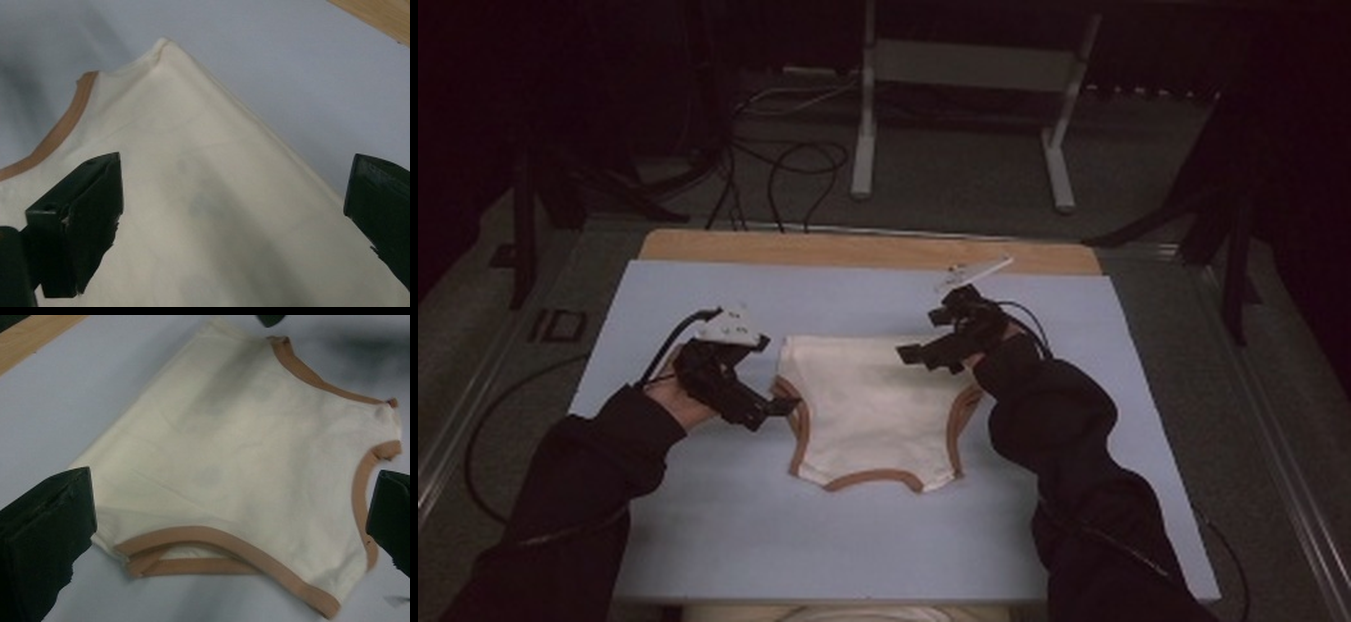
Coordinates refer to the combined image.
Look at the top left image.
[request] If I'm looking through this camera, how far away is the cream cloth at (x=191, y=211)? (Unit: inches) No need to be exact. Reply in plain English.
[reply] About 7 inches from the camera.
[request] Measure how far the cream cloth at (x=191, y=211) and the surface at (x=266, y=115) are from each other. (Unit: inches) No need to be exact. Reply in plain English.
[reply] They're about 4 inches apart.
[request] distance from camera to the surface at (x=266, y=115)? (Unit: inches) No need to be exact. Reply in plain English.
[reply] It's 8 inches away.
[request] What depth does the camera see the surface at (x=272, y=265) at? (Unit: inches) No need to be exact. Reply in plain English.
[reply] That's 6 inches.
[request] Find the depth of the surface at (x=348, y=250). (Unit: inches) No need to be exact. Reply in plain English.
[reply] I'd estimate 6 inches.
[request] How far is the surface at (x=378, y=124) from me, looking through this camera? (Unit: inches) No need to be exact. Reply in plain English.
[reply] I'd say 8 inches.
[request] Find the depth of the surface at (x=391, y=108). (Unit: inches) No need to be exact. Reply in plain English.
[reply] It's about 8 inches away.
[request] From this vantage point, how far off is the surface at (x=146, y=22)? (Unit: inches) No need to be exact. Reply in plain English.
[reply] 12 inches.
